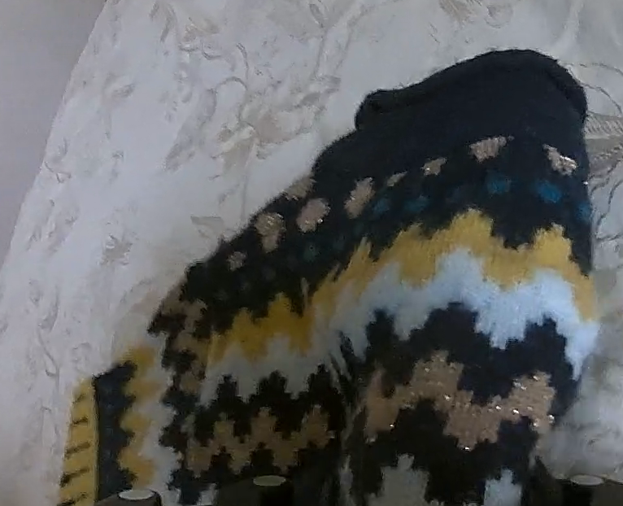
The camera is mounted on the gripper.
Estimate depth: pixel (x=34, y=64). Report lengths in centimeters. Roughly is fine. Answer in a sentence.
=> In this image, the depth of pixel (x=34, y=64) is roughly 137 cm.
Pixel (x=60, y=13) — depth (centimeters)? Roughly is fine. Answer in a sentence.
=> Relative to the camera, pixel (x=60, y=13) sits at a depth of 141 cm.
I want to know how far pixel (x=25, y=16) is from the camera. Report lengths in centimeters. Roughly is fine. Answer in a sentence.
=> The depth of pixel (x=25, y=16) is 134 cm.
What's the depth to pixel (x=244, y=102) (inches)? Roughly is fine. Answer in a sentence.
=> Pixel (x=244, y=102) lies at roughly 13 in from the camera.
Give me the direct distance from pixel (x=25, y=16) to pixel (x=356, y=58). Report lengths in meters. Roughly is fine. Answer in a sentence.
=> The distance separating pixel (x=25, y=16) and pixel (x=356, y=58) is roughly 1.42 m.
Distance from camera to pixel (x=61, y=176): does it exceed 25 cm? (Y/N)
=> Y
